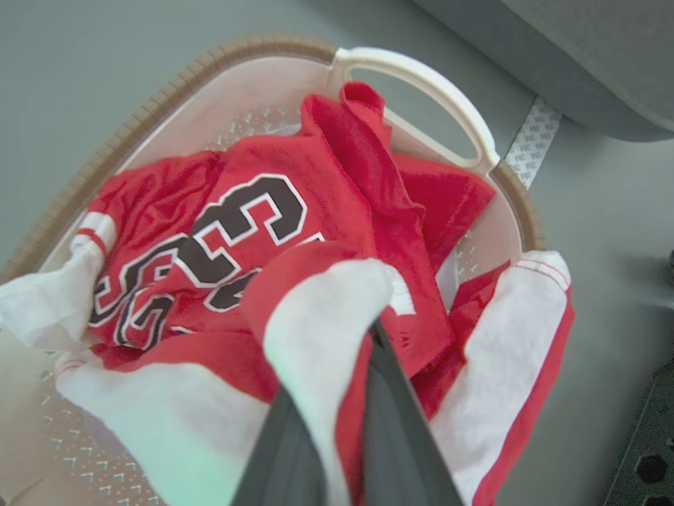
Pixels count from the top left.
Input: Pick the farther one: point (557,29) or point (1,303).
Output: point (557,29)
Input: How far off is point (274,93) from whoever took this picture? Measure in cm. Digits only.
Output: 22.9
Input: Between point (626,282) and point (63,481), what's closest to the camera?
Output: point (63,481)
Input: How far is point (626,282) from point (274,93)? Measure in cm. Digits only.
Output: 44.3
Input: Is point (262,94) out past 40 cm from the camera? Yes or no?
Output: no
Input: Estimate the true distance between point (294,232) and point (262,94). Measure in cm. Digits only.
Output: 10.8
